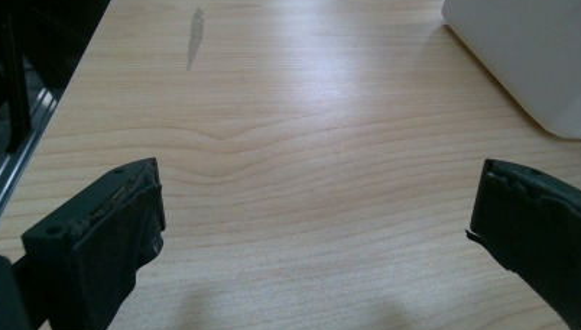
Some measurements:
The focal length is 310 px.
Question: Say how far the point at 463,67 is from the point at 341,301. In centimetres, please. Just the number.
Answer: 19.2

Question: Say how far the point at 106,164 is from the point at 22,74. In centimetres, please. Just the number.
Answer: 121.8

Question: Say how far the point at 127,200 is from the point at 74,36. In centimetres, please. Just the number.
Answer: 123.9

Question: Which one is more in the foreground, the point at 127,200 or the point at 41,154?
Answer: point at 127,200

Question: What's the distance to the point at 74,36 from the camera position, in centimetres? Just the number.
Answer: 101.4

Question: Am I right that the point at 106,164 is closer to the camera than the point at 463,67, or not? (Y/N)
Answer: Y

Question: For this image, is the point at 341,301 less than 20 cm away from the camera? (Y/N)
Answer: Y

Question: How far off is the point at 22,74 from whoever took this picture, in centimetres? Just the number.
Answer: 101.5

